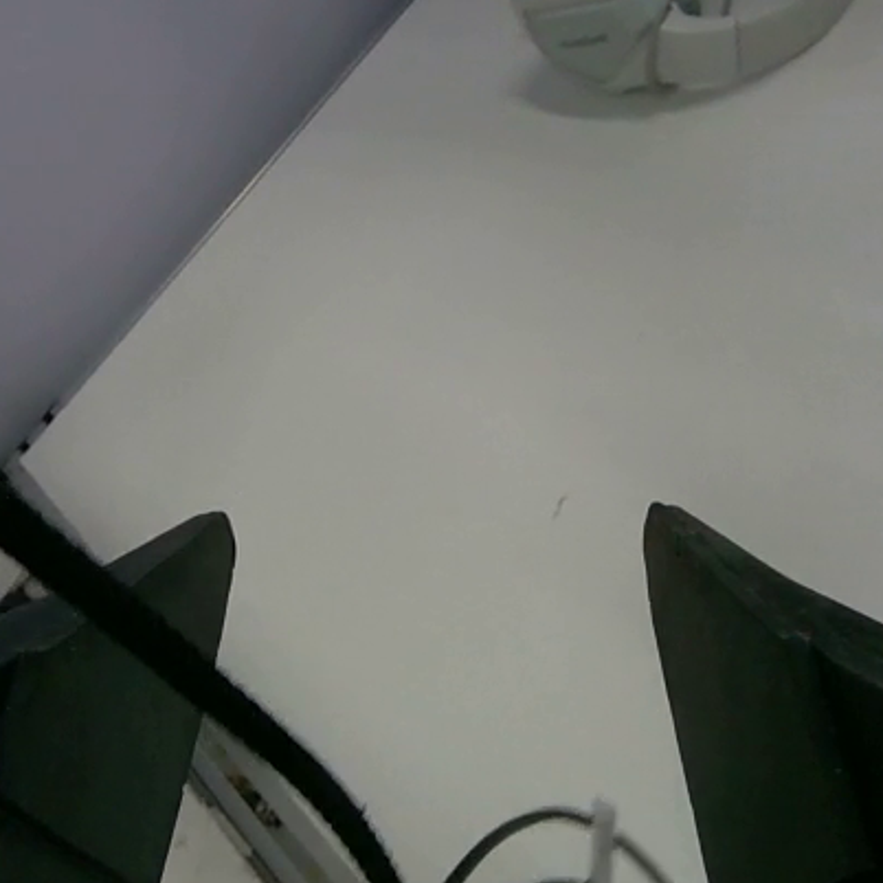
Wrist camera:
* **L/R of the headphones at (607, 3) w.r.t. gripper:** right
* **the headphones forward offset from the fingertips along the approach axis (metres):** 0.413
